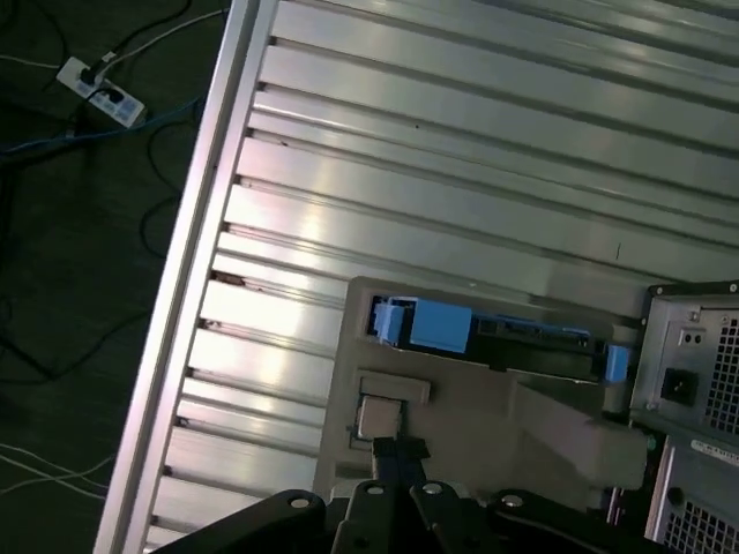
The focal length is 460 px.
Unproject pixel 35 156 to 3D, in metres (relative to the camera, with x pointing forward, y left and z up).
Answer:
(1.169, 0.856, 0.325)

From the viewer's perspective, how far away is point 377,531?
93mm

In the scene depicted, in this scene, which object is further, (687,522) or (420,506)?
(687,522)

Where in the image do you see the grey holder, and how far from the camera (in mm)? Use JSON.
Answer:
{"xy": [485, 417], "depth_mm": 362}

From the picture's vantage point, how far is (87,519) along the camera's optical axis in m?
1.174

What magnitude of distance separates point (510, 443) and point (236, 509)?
0.225m

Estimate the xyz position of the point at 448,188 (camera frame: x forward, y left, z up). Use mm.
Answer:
(378, -67, 77)

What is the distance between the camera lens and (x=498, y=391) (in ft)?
1.191

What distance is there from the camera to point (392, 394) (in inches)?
13.90

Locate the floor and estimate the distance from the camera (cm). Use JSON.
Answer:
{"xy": [69, 347], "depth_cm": 118.6}

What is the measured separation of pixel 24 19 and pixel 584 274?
5.059 feet

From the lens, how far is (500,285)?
1.232 ft

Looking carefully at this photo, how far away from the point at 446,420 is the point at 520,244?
0.156 meters

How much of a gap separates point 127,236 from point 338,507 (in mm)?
1269

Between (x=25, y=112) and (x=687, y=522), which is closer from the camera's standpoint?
(x=687, y=522)

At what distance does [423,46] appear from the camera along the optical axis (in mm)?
383

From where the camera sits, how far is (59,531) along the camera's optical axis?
3.845ft

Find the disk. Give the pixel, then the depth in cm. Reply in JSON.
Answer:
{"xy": [439, 327], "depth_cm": 21.1}

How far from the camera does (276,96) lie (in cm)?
37.9

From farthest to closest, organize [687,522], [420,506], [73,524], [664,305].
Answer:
[73,524]
[664,305]
[687,522]
[420,506]
